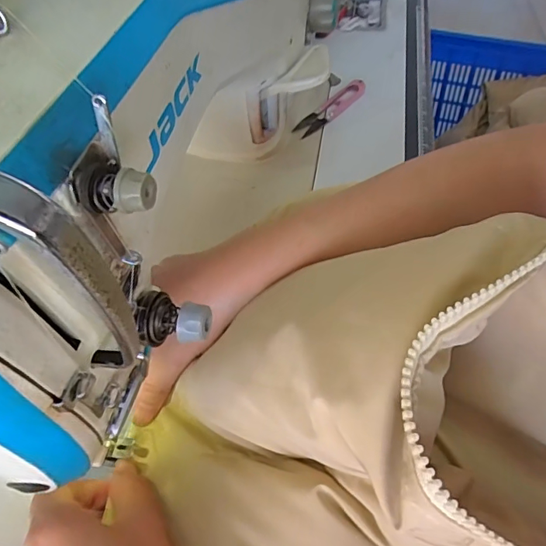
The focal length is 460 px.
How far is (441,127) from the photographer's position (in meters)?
1.236

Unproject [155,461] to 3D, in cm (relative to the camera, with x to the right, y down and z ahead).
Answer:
(-6.7, 10.9, 28.8)

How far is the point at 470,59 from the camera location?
104.5cm

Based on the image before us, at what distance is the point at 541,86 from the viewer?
3.075 ft

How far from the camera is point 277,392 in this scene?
0.215 meters

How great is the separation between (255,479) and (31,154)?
17.6 cm

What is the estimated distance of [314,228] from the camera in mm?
265

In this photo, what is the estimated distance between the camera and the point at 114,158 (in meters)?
0.161

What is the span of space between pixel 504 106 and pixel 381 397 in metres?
0.981

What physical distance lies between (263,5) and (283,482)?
10.47 inches

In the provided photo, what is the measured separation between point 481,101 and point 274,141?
0.843m

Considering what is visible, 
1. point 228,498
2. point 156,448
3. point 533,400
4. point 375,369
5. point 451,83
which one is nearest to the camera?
point 375,369

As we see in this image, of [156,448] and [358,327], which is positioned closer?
[358,327]

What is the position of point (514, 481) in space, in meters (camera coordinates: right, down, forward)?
(0.124, 0.106, 0.236)

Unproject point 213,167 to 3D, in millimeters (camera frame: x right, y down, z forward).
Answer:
(-55, -100, 433)

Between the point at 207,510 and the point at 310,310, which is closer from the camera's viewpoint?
the point at 310,310

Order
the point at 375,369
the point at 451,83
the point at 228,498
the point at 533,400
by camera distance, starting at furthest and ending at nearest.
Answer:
the point at 451,83 > the point at 228,498 > the point at 533,400 > the point at 375,369

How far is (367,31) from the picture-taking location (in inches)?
21.55

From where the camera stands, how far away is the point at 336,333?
196 millimetres

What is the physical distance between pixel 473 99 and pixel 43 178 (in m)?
1.230

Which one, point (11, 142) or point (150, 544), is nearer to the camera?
point (11, 142)

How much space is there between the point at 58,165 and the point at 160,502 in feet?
0.631

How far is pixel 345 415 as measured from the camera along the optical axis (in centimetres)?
17.6
